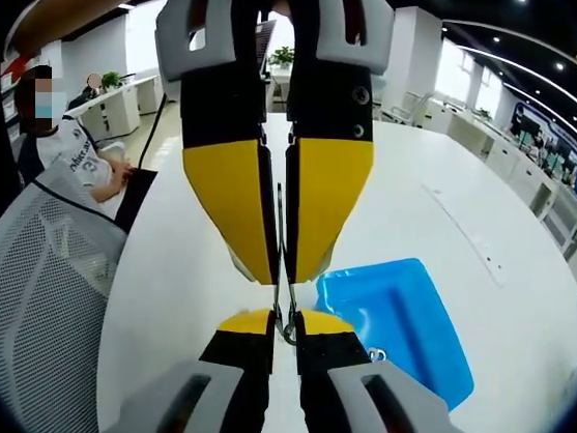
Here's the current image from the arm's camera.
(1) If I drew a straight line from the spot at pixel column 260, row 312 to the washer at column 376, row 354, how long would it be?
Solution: approx 15.6 cm
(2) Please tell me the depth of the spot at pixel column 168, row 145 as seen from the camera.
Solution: Around 221.6 cm.
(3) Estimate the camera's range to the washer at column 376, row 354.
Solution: Looks like 17.4 cm.
